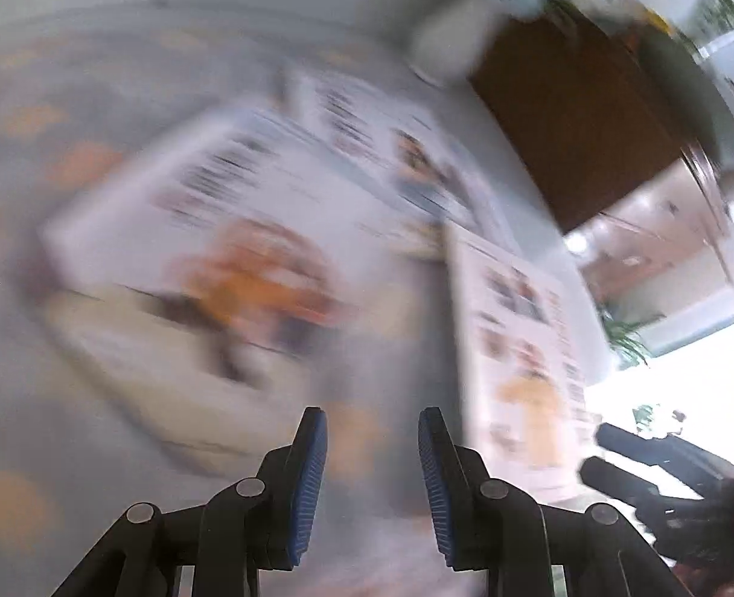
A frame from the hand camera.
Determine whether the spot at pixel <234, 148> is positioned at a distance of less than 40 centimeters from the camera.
Yes.
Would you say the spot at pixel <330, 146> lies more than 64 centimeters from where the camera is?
No.
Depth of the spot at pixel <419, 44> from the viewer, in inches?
Approximately 16.3 inches.
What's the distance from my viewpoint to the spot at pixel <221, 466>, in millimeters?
Approximately 147 millimeters.
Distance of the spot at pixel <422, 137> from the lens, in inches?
Approximately 13.1 inches.
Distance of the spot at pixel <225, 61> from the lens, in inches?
Approximately 10.6 inches.
